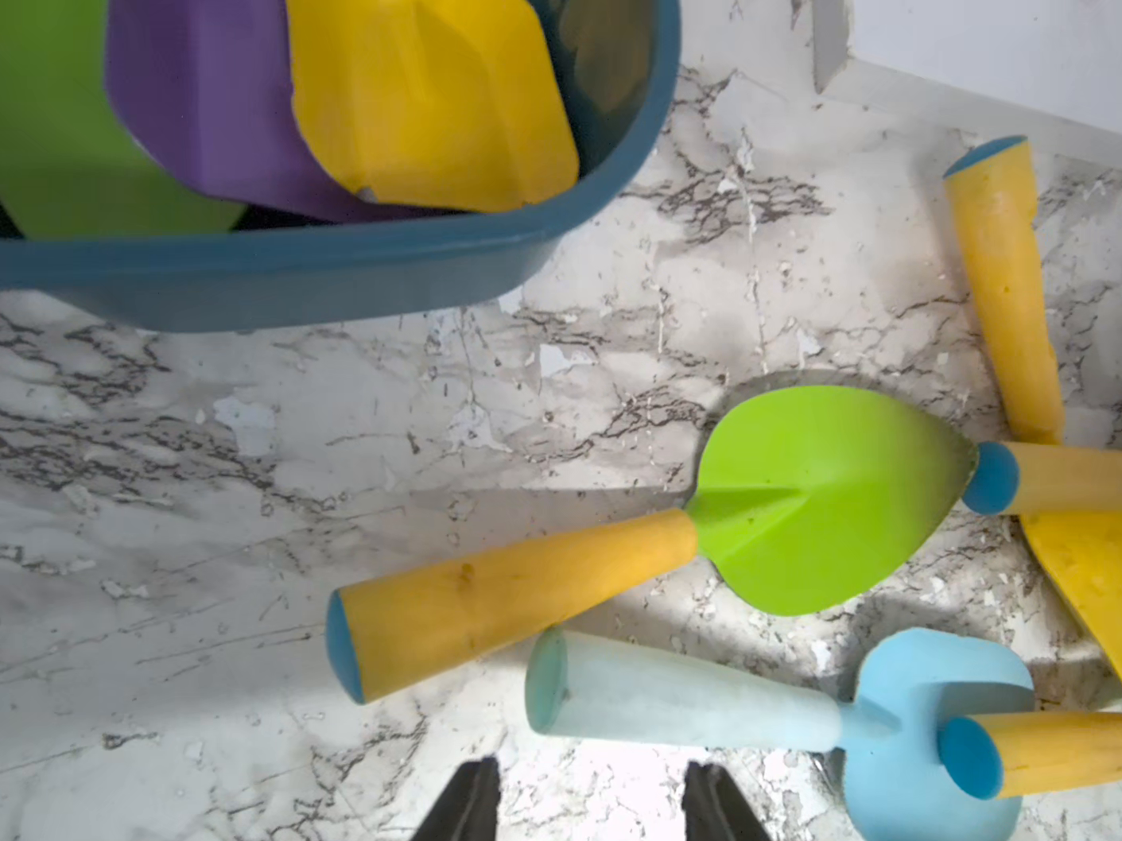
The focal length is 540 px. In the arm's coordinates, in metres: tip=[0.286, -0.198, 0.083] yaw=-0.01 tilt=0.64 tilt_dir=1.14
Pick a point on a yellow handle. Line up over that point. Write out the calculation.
Yellow handle: pixel (409, 624)
Where the gripper would land: (542, 719)
Offset right in the picture ≈ -0.032 m
Offset up in the picture ≈ 0.024 m
Picture right, in the arm's axes = (cos(yaw), sin(yaw)) = (cos(-0.01), sin(-0.01)) = (1.000, -0.010)
Picture up, in the arm's axes = (-sin(yaw), cos(yaw)) = (0.010, 1.000)
Move = offset right · picture right + offset up · picture up = -0.032 · (1.000, -0.010) + 0.024 · (0.010, 1.000) = (-0.032, 0.024) m
New position = tip + move = (0.286, -0.198) + (-0.032, 0.024) = (0.254, -0.174) m
Distance to move = √((-0.032)² + 0.024²) = 0.040 m
Lined up already (within 0.02 m)? 0.040 ≥ 0.02, so no
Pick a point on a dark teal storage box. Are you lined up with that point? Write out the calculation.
Dark teal storage box: pixel (123, 273)
Where the gripper would land: (542, 719)
Offset right in the picture ≈ -0.076 m
Offset up in the picture ≈ 0.080 m
Picture right, in the arm's axes = (cos(yaw), sin(yaw)) = (cos(-0.01), sin(-0.01)) = (1.000, -0.010)
Picture up, in the arm's axes = (-sin(yaw), cos(yaw)) = (0.010, 1.000)
Move = offset right · picture right + offset up · picture up = -0.076 · (1.000, -0.010) + 0.080 · (0.010, 1.000) = (-0.075, 0.081) m
New position = tip + move = (0.286, -0.198) + (-0.075, 0.081) = (0.211, -0.117) m
Distance to move = √((-0.075)² + 0.081²) = 0.110 m
Lined up (within 0.02 m)? 0.110 ≥ 0.02, so no
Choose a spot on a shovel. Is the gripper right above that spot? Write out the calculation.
Shovel: pixel (600, 687)
Where the gripper would land: (542, 719)
Offset right in the picture ≈ 0.014 m
Offset up in the picture ≈ 0.007 m
Picture right, in the arm's axes = (cos(yaw), sin(yaw)) = (cos(-0.01), sin(-0.01)) = (1.000, -0.010)
Picture up, in the arm's axes = (-sin(yaw), cos(yaw)) = (0.010, 1.000)
Move = offset right · picture right + offset up · picture up = 0.014 · (1.000, -0.010) + 0.007 · (0.010, 1.000) = (0.014, 0.007) m
New position = tip + move = (0.286, -0.198) + (0.014, 0.007) = (0.300, -0.191) m
Distance to move = √(0.014² + 0.007²) = 0.016 m
Lined up (within 0.02 m)? 0.016 < 0.02, so yes
